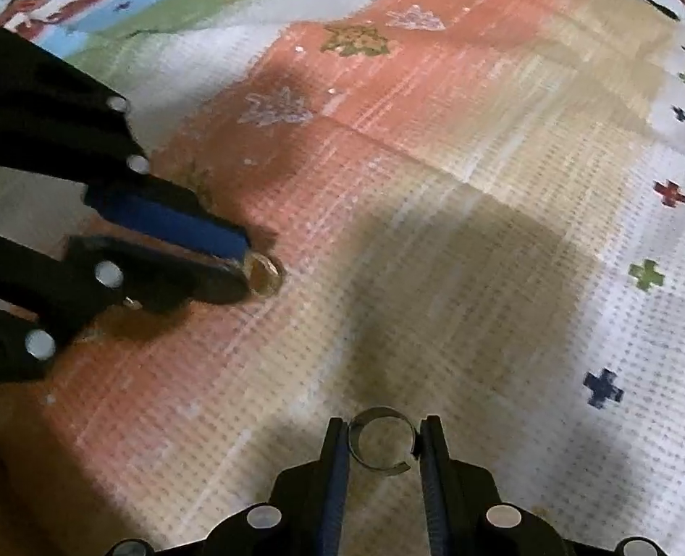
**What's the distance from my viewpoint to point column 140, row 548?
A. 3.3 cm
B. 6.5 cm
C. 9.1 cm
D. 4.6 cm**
B

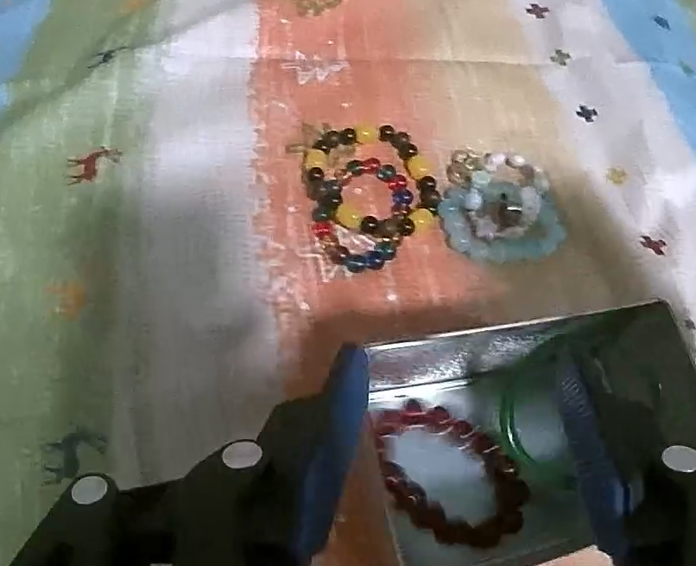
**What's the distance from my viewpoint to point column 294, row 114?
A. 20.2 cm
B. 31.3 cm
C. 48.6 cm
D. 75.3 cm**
B

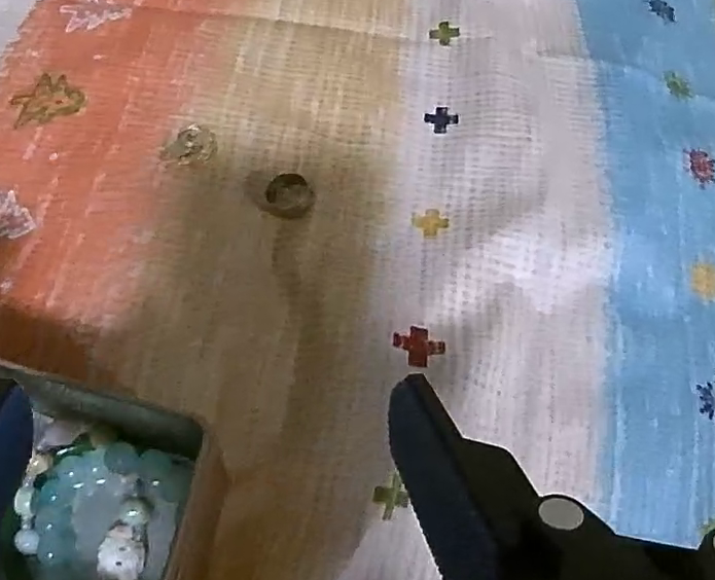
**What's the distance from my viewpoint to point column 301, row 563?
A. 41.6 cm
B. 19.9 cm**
B

